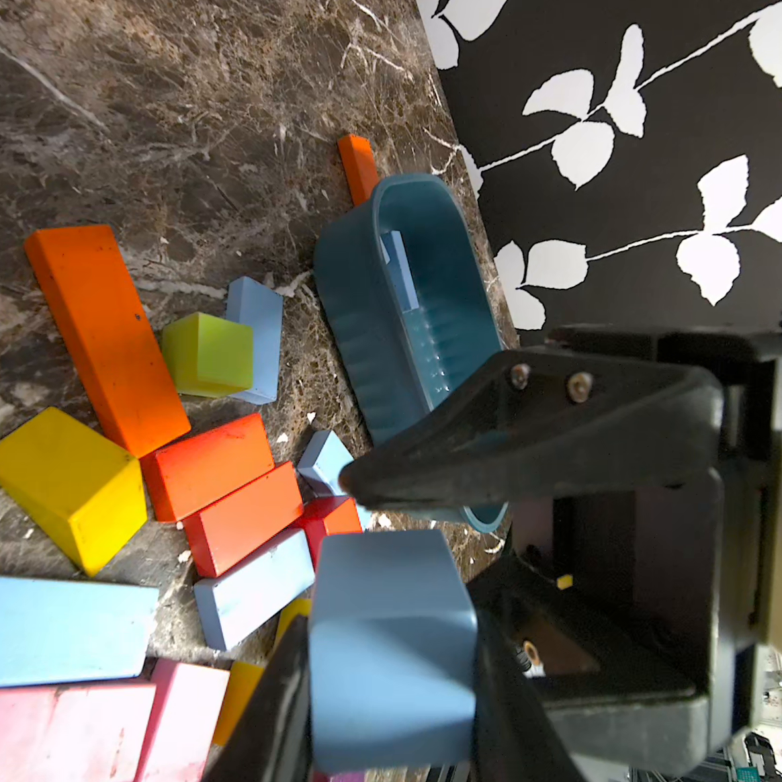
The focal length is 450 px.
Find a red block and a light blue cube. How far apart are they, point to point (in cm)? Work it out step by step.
Red block: pixel (198, 469), depth ≈ 20.2 cm
Light blue cube: pixel (256, 307), depth ≈ 24.6 cm
Difference across the image ≈ 7.5 cm
Depth difference = 24.6 − 20.2 = 4.4 cm
Distance = √(difference across the image² + depth difference²) = √(7.5² + 4.4²) = 8.7 cm
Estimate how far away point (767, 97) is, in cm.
52.3
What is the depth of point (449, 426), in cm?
10.7
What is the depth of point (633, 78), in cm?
57.2
